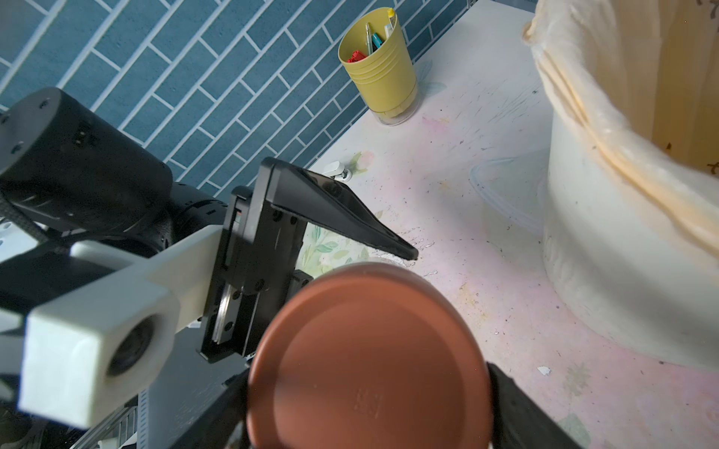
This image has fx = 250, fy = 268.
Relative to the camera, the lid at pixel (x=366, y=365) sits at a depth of 7.8 centimetres.
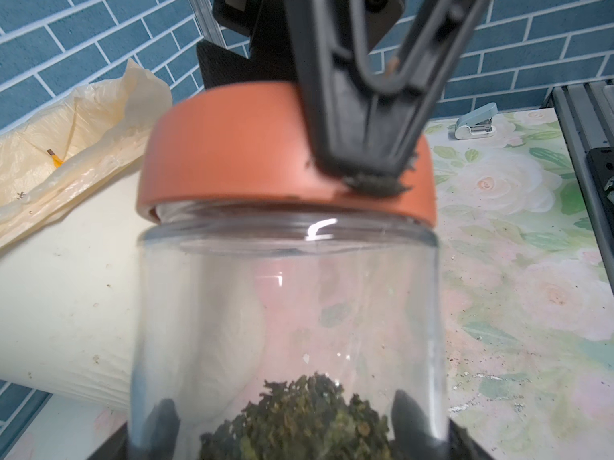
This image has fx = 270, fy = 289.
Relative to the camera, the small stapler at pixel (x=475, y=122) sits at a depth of 53.9 centimetres.
